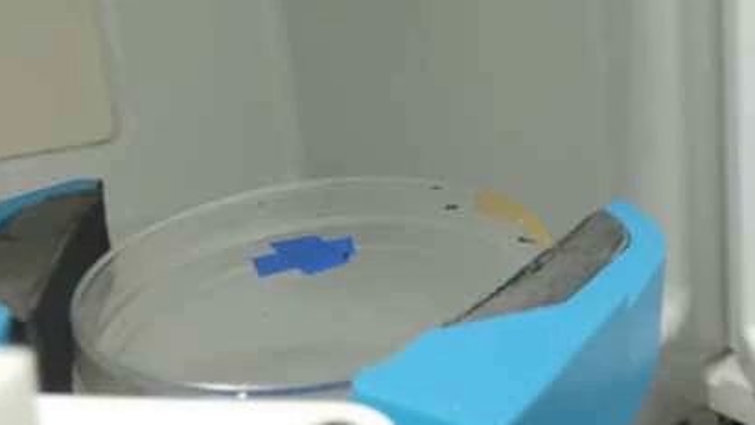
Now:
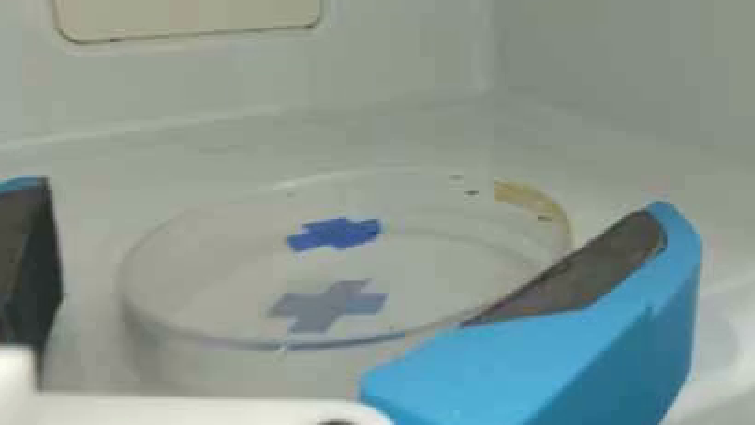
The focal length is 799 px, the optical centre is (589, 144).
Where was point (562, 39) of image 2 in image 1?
[362, 132]
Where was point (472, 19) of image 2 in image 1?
[277, 116]
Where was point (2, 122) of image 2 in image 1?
out of view
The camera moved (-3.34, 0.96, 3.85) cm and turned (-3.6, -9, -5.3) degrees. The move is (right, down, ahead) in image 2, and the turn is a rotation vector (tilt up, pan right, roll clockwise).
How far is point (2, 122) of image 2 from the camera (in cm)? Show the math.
Same point in image 1: out of view, so can't triangulate
Depth by eye ≈ 30.3 cm
